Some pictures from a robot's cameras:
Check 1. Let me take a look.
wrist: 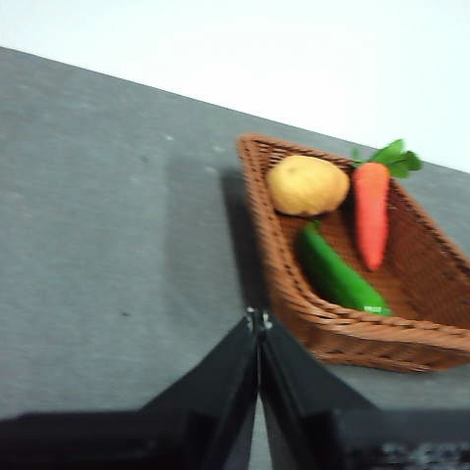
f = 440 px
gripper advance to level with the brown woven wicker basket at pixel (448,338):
0.126 meters.
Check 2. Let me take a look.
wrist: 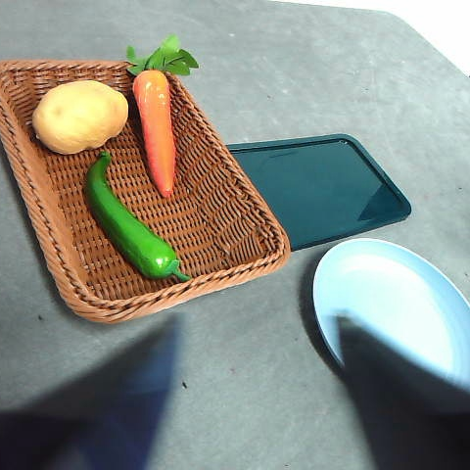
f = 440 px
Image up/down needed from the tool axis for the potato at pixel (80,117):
Up.
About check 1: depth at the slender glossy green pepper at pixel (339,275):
0.347 meters.
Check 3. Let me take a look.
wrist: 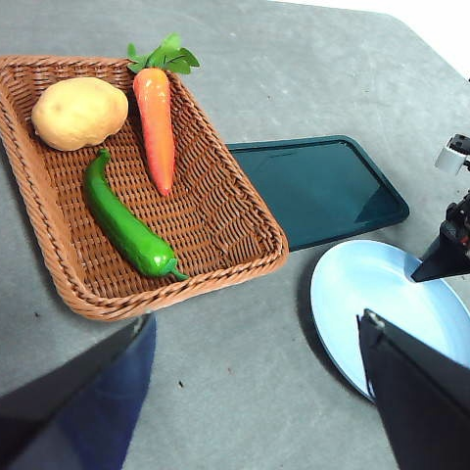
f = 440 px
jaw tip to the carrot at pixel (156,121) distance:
0.377 meters.
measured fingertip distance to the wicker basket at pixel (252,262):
0.244 meters.
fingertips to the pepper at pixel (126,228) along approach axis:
0.241 meters.
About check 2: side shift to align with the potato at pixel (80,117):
Left by 0.167 meters.
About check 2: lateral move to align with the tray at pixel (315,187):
Right by 0.072 meters.
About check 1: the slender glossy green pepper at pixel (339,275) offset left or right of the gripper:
Right by 0.063 meters.
